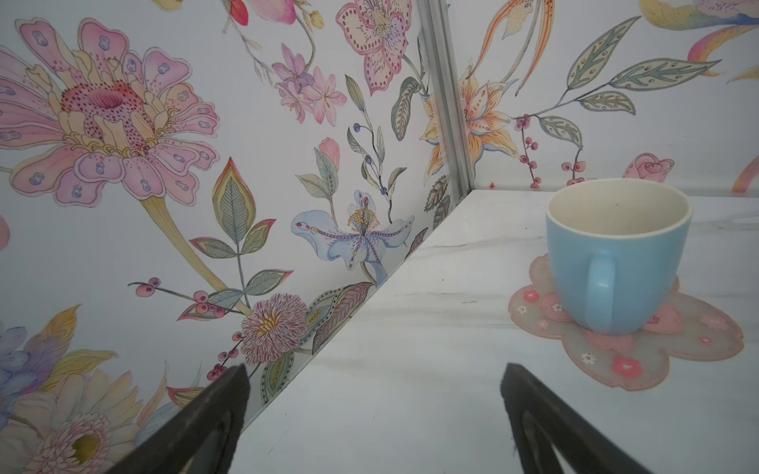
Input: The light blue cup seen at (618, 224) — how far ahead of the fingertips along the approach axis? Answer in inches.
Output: It's 5.7 inches.
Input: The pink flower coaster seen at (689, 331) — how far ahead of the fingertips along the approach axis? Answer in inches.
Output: It's 3.6 inches.
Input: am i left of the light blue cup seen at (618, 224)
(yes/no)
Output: Yes
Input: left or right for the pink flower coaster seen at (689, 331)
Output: Going by the photo, right.
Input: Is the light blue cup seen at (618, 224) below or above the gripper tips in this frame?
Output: In the frame, the light blue cup seen at (618, 224) is above the gripper tips.
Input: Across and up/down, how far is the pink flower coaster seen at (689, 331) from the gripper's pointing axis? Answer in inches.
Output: Move 9.9 inches to the right and 2.9 inches down.
